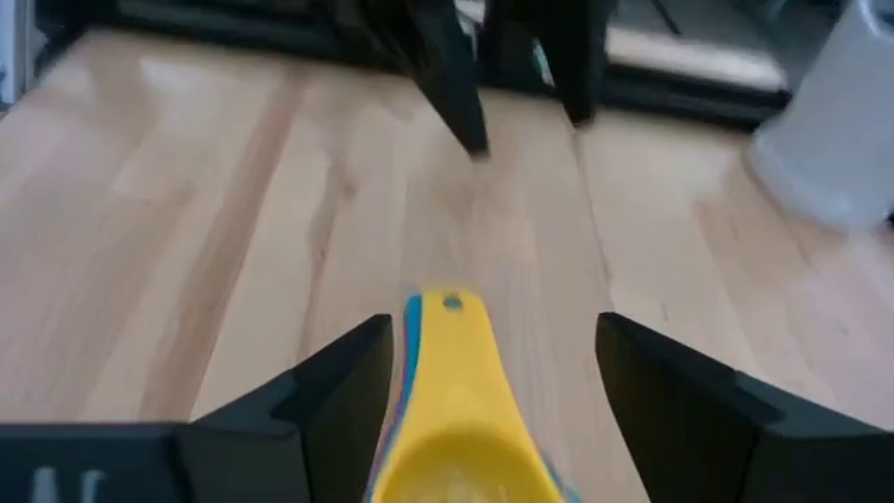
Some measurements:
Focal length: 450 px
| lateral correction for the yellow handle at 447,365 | left |
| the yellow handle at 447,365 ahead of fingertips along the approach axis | 0.058 m |
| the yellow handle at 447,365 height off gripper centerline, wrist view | down 0.049 m |
